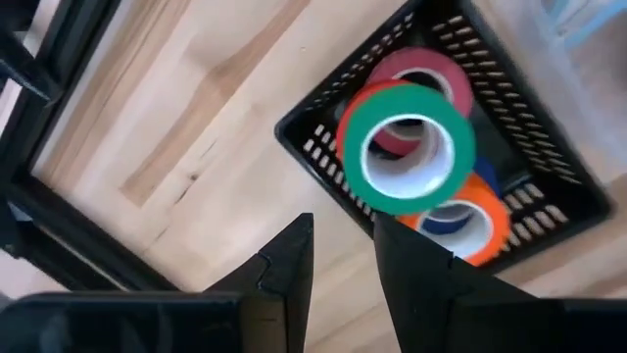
> Which direction and how far sideways to align the fingertips with the orange roll seen at <480, 221>?
1: right: 0.088 m
2: left: 0.088 m
1
> If the gripper moves 0.047 m in the direction it points, is it still short of the orange roll seen at <480, 221>, or not?
1: No
2: Yes
2
